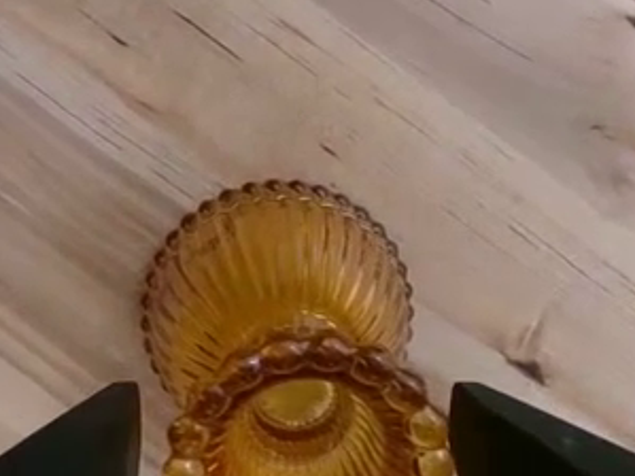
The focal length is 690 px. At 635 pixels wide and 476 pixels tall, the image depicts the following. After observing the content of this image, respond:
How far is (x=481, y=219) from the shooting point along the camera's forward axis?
184 mm

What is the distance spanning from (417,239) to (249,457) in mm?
90

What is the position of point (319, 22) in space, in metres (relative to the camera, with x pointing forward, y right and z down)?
(0.173, 0.000, -0.052)

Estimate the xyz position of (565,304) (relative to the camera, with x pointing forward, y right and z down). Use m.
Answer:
(0.190, 0.065, 0.018)

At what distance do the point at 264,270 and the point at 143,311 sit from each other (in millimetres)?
43

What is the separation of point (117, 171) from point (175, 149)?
15mm

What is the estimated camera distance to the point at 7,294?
0.17 metres

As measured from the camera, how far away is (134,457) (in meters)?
0.10

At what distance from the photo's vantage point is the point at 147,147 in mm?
172

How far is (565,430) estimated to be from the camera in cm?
8.8

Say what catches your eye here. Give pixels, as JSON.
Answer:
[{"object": "ribbed amber-orange glass candle holder", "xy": [281, 366]}]

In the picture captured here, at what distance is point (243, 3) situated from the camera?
17.1 cm

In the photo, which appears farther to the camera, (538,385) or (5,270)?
(538,385)

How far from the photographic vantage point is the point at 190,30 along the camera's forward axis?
0.17m

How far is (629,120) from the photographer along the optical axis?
0.609ft

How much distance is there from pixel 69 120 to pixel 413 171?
0.09 m

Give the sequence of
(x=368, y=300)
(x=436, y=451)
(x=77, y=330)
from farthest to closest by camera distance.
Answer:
(x=77, y=330), (x=368, y=300), (x=436, y=451)

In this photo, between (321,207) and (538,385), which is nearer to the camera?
(321,207)
